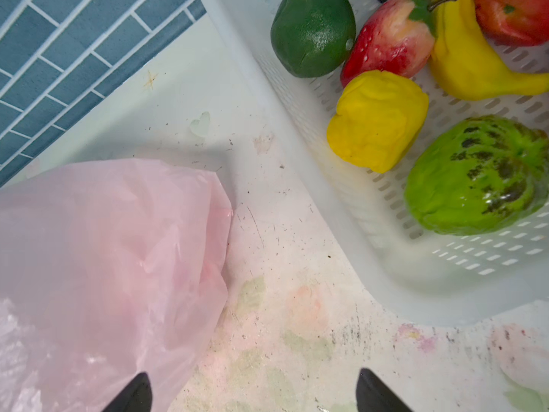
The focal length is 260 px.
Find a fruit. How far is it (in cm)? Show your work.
Pixel: (378, 119)
Endpoints: (338, 103), (416, 137)
Size in pixels = sqrt((416 - 338)^2 + (137 - 103)^2) = 85 px
Real size ≈ 6.2 cm
Depth = focal length * real size / size in pixels = 260 * 6.2 / 85 = 19.0 cm
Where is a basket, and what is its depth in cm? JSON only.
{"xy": [529, 255], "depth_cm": 12.6}
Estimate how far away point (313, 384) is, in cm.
24.6
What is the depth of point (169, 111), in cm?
37.7
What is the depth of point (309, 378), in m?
0.248
